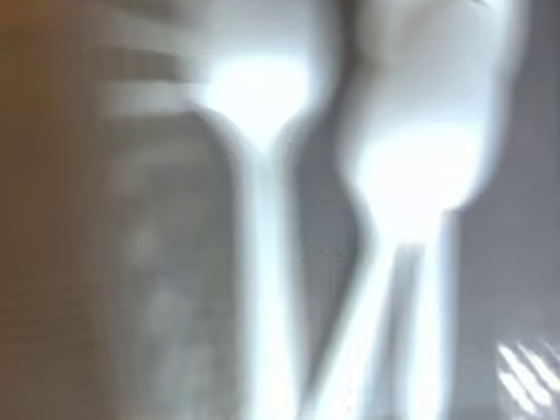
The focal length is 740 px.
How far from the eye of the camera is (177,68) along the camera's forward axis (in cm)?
21.4

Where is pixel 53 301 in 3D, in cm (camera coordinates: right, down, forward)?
(-7.1, 2.8, 22.3)

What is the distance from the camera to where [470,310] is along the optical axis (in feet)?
0.746

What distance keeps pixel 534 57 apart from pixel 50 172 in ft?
0.476

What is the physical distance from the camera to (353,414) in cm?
23.2

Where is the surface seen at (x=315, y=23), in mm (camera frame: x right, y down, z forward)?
(9, -53, 212)

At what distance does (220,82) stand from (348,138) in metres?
0.041

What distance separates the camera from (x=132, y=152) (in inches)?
8.55

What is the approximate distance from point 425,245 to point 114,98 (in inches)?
4.04

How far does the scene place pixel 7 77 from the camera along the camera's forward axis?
0.213 metres

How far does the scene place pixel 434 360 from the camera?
0.230 metres

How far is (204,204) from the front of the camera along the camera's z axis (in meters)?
0.220

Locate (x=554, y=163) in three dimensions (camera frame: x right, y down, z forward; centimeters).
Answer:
(8.0, -1.3, 22.1)

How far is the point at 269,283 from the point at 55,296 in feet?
0.219

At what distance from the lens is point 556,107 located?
21.9cm

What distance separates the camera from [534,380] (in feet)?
0.760

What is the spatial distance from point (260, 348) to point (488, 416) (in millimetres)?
75
